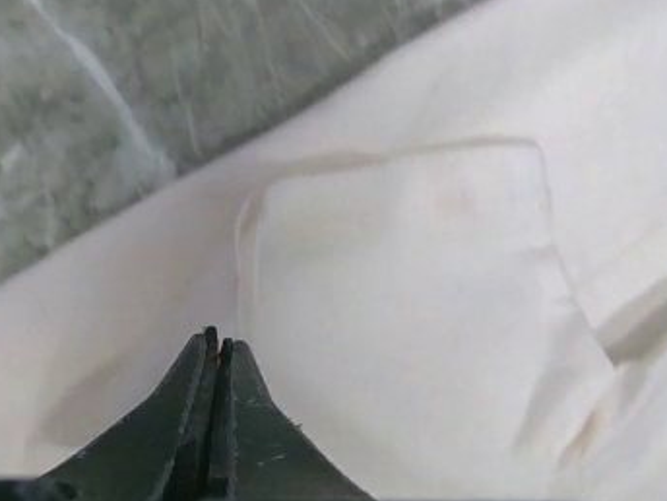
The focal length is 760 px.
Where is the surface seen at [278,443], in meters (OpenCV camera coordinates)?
(-0.007, 0.023, 0.091)

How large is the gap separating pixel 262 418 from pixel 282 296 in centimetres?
12.1

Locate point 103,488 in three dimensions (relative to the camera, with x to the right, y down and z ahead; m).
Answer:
(-0.023, 0.024, 0.074)

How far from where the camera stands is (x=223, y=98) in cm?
22.2

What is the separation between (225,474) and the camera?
81mm

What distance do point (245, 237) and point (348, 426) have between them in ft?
0.211

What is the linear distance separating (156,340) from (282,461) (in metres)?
0.131

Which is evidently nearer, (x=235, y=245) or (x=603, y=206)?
(x=235, y=245)

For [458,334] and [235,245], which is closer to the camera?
[235,245]

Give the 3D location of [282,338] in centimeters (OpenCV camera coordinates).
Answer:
(-1.5, 2.6, 22.0)

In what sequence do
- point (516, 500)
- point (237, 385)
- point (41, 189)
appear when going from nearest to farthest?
point (237, 385)
point (41, 189)
point (516, 500)

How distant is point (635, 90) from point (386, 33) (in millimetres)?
97

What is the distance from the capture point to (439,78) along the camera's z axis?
237 millimetres

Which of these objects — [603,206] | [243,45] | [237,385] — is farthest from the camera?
[603,206]

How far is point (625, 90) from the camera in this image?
27.7 centimetres

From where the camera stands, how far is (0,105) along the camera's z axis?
0.650ft

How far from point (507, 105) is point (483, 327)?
0.234 ft

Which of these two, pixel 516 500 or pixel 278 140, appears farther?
pixel 516 500

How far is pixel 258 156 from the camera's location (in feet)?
0.728

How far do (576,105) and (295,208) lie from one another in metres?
0.110

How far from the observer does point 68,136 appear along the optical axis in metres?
0.205

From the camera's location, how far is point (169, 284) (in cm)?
21.2

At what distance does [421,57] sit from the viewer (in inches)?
9.24
